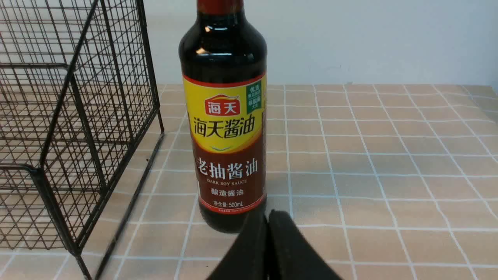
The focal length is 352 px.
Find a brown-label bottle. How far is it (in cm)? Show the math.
Position in the image: (226, 155)
Endpoints: (188, 116), (266, 116)
Size in pixels = 266 − 188 = 78 px
Physical size ≈ 6.1 cm
Distance = focal length × physical size / size in pixels = 352 × 6.1 / 78 = 27.5 cm
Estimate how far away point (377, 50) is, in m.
0.593
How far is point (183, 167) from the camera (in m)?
0.427
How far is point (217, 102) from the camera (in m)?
0.252
